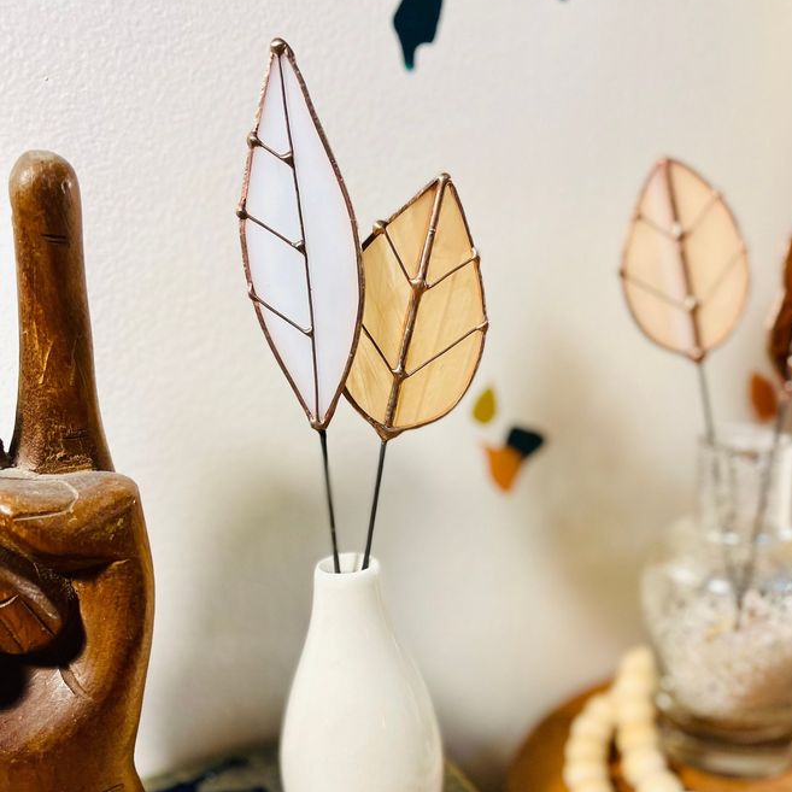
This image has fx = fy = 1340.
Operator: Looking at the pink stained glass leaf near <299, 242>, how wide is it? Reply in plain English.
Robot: roughly 0.037 m
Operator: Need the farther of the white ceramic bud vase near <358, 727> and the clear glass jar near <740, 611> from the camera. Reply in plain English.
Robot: Looks like the clear glass jar.
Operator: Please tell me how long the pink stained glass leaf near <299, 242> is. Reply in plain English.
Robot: 0.124 m, roughly.
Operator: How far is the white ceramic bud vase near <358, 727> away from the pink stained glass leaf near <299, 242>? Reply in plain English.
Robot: That's roughly 0.168 m.
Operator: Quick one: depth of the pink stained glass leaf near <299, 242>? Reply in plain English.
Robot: Approximately 0.427 m.
